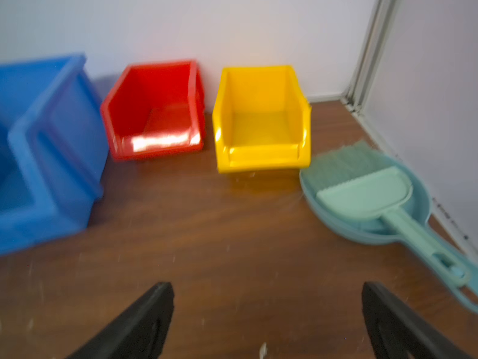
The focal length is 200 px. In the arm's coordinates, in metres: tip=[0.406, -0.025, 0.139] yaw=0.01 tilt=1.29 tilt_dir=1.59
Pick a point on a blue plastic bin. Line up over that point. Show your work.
Blue plastic bin: at (34, 144)
Where the gripper would land: (264, 347)
Offset right in the picture ~ -0.216 m
Offset up in the picture ~ 0.124 m
Picture right, in the arm's axes = (cos(yaw), sin(yaw)) = (cos(0.01), sin(0.01)) = (1.000, 0.010)
Picture up, in the arm's axes = (-sin(yaw), cos(yaw)) = (-0.010, 1.000)
Move = offset right * picture right + offset up * picture up = -0.216 * (1.000, 0.010) + 0.124 * (-0.010, 1.000) = (-0.217, 0.122) m
New position = tip + move = (0.406, -0.025) + (-0.217, 0.122) = (0.189, 0.097) m
Distance to move = sqrt((-0.217)**2 + 0.122**2) = 0.249 m
Lined up before the move (within 0.02 m)? 0.249 >= 0.02, so no
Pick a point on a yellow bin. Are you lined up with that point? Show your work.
Yellow bin: at (262, 107)
Where the gripper would land: (264, 347)
Offset right in the picture ~ 0.002 m
Offset up in the picture ~ 0.350 m
Picture right, in the arm's axes = (cos(yaw), sin(yaw)) = (cos(0.01), sin(0.01)) = (1.000, 0.010)
Picture up, in the arm's axes = (-sin(yaw), cos(yaw)) = (-0.010, 1.000)
Move = offset right * picture right + offset up * picture up = 0.002 * (1.000, 0.010) + 0.350 * (-0.010, 1.000) = (-0.001, 0.350) m
New position = tip + move = (0.406, -0.025) + (-0.001, 0.350) = (0.405, 0.325) m
Distance to move = sqrt((-0.001)**2 + 0.350**2) = 0.350 m
Lined up (within 0.02 m)? 0.350 >= 0.02, so no
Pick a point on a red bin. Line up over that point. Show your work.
Red bin: at (153, 105)
Where the gripper would land: (264, 347)
Offset right in the picture ~ -0.220 m
Offset up in the picture ~ 0.360 m
Picture right, in the arm's axes = (cos(yaw), sin(yaw)) = (cos(0.01), sin(0.01)) = (1.000, 0.010)
Picture up, in the arm's axes = (-sin(yaw), cos(yaw)) = (-0.010, 1.000)
Move = offset right * picture right + offset up * picture up = -0.220 * (1.000, 0.010) + 0.360 * (-0.010, 1.000) = (-0.224, 0.358) m
New position = tip + move = (0.406, -0.025) + (-0.224, 0.358) = (0.182, 0.333) m
Distance to move = sqrt((-0.224)**2 + 0.358**2) = 0.422 m
Lined up before the move (within 0.02 m)? 0.422 >= 0.02, so no
